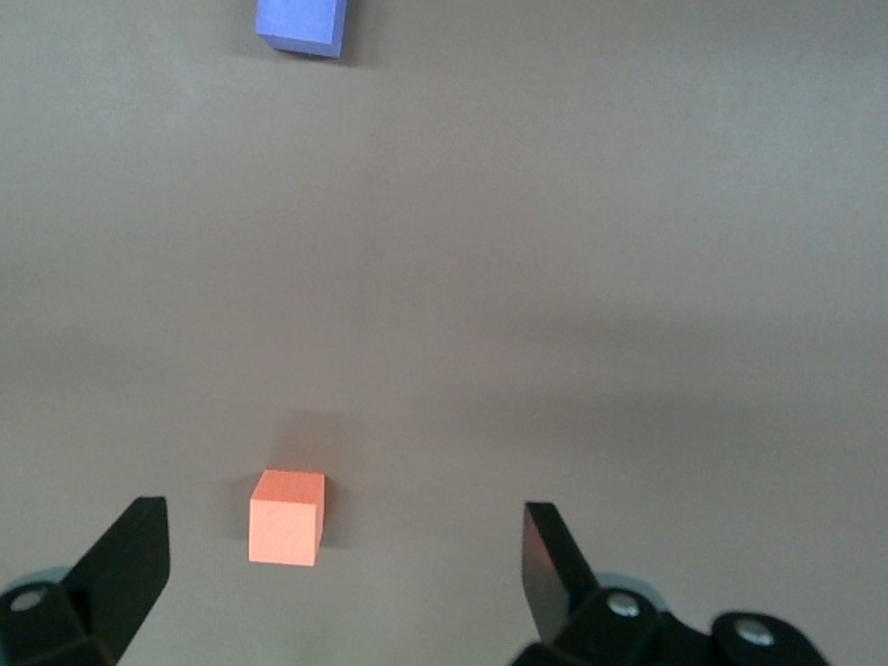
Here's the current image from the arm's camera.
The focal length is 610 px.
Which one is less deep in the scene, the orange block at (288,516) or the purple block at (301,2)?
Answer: the purple block
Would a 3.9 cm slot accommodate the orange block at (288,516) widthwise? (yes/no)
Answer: no
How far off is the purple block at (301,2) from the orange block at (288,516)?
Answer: about 430 mm
